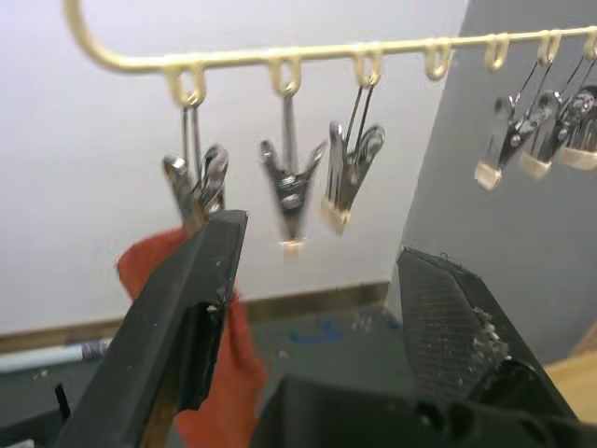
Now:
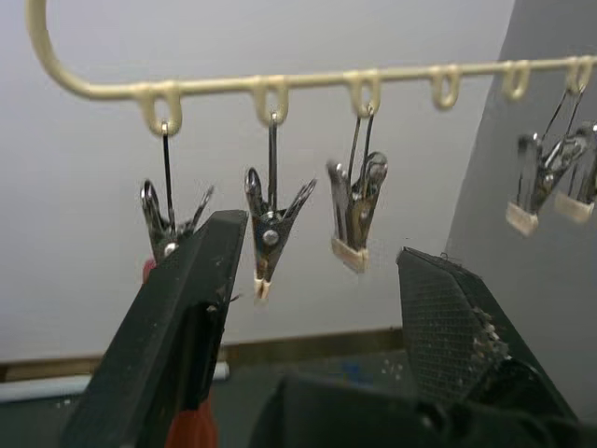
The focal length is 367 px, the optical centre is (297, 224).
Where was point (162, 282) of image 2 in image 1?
on the gripper
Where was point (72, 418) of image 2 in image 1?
on the gripper
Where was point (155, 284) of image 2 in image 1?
on the gripper
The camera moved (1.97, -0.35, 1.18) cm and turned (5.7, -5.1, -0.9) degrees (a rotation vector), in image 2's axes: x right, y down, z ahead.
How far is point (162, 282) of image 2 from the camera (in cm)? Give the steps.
Same point in image 1: it moves with the camera, so can't triangulate
Depth by eye ~ 7.0 cm
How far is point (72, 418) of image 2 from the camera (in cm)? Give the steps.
Same point in image 1: it moves with the camera, so can't triangulate
Depth by eye ~ 5.4 cm
